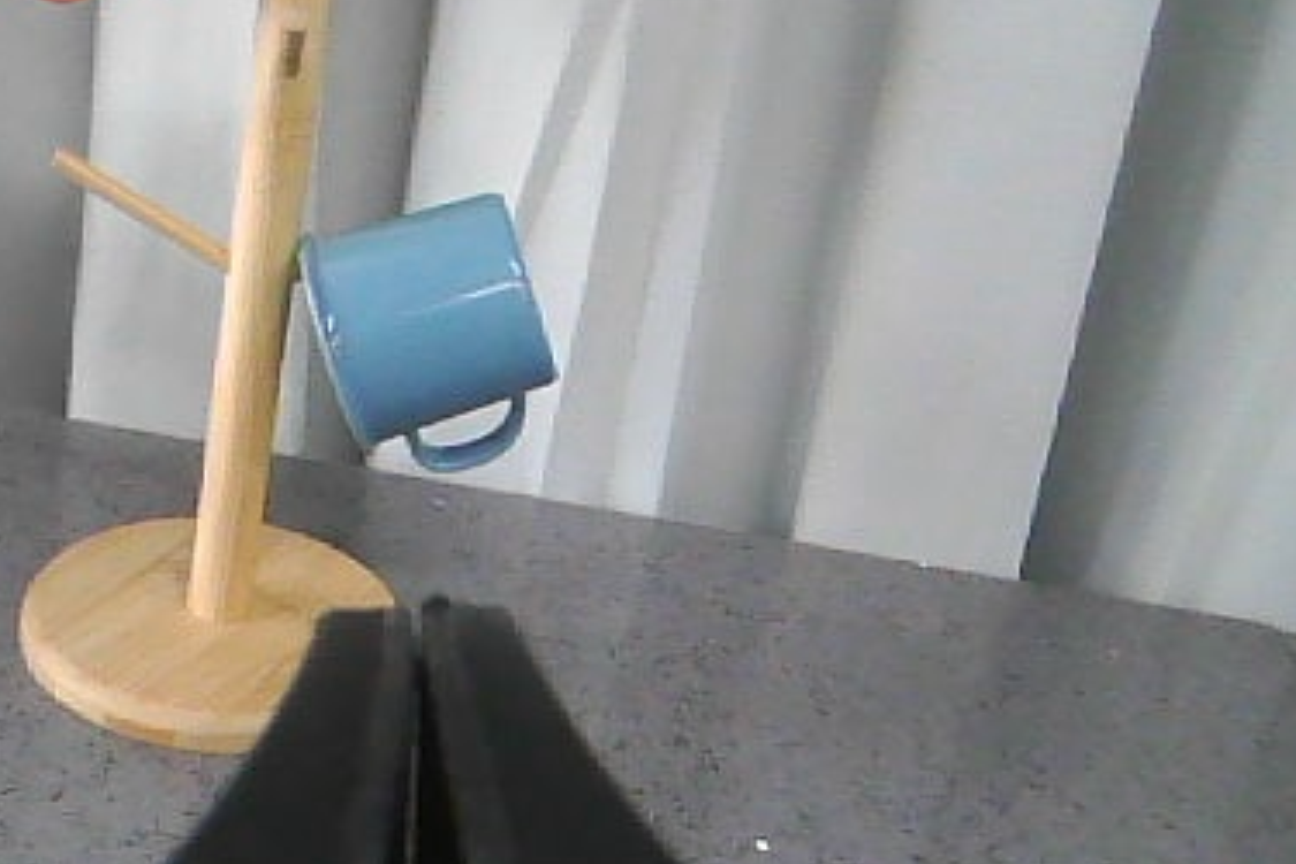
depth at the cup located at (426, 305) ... 51.8 centimeters
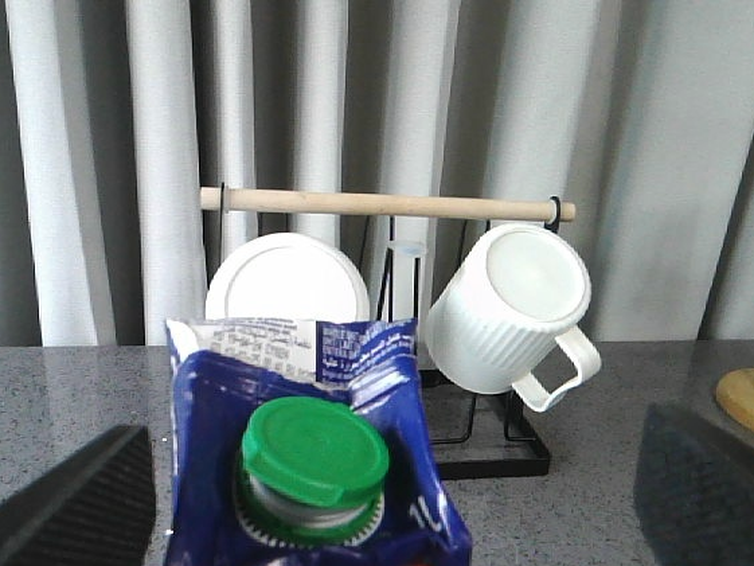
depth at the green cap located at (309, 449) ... 13.2 centimeters
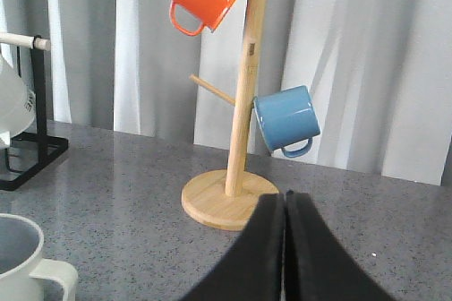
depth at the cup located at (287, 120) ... 51.8 centimeters
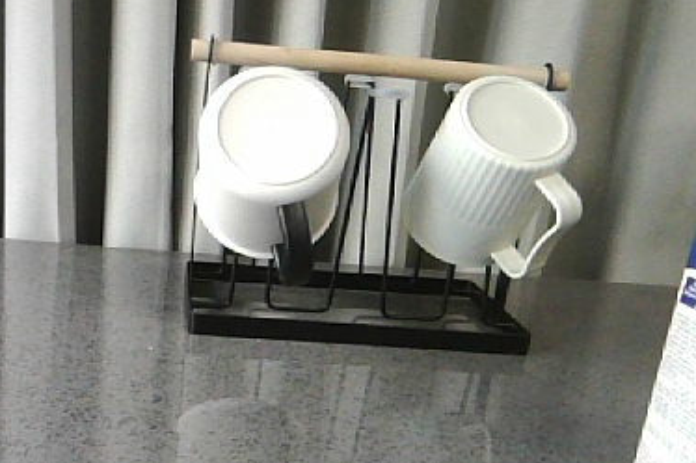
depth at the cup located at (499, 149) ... 52.6 centimeters
